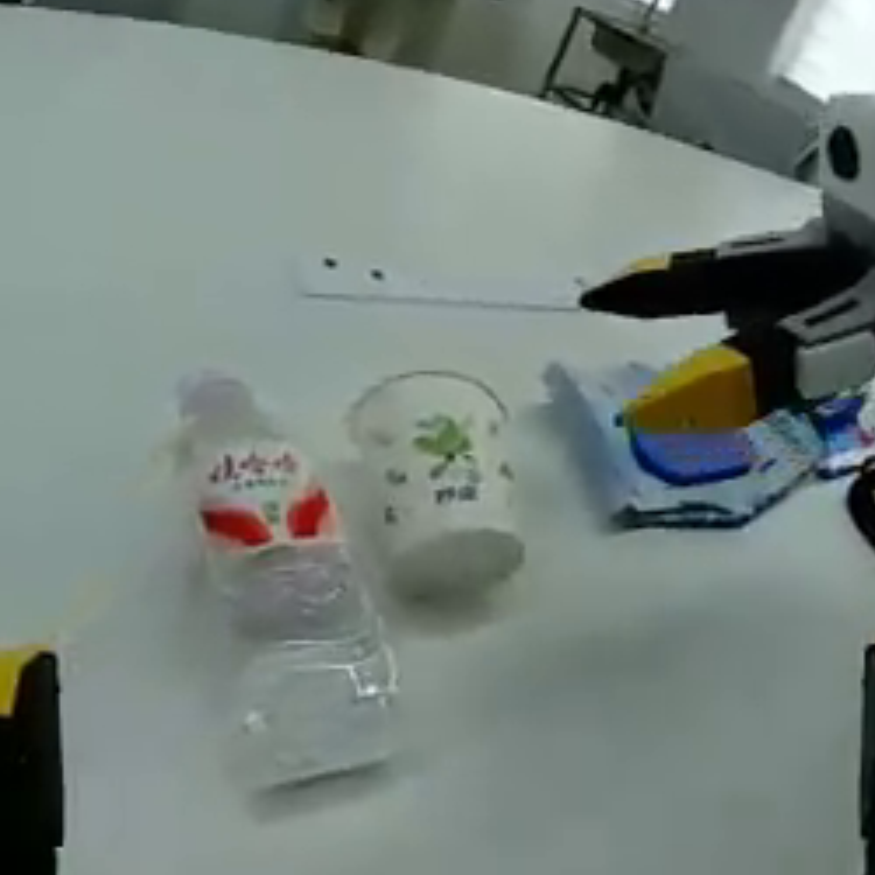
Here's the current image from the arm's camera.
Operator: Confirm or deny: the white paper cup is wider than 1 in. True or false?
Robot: true
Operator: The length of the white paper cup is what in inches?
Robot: 3.9 in
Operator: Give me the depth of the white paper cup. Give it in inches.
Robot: 12.0 in
